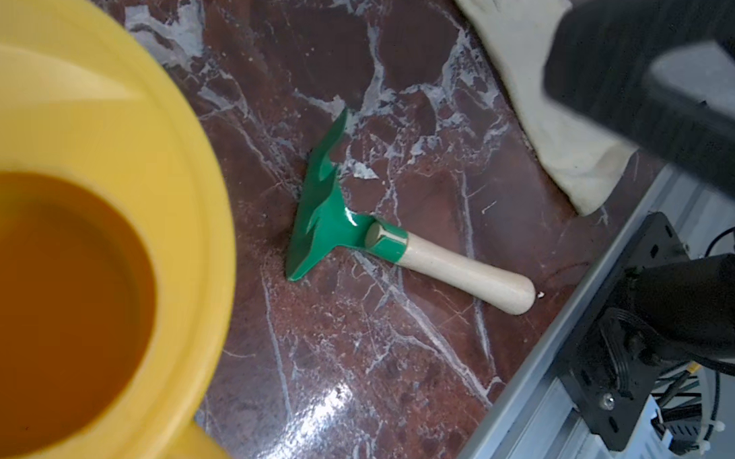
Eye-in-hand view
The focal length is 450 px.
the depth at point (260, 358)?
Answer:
About 0.201 metres from the camera.
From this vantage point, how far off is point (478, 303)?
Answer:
Somewhere near 0.292 metres.
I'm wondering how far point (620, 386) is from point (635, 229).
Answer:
Estimated: 0.143 metres.
